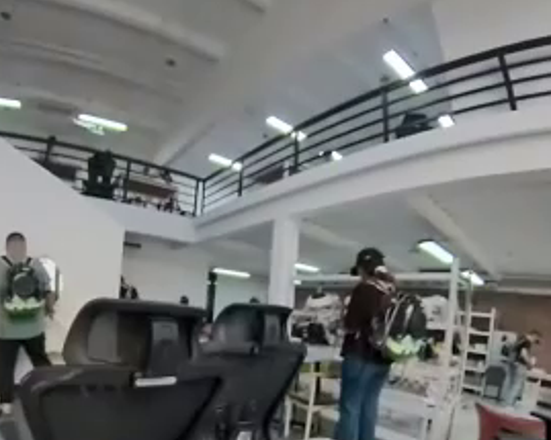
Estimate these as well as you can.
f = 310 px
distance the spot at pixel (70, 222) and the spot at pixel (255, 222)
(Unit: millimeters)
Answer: Around 2339 millimeters.
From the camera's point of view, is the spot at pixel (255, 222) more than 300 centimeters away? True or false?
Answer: True.
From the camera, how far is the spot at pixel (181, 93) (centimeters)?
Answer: Around 601.8 centimeters.
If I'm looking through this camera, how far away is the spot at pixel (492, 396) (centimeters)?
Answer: Around 436.0 centimeters.
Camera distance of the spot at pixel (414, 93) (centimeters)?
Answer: Around 331.6 centimeters.
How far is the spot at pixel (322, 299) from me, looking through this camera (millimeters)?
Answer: Around 3329 millimeters.
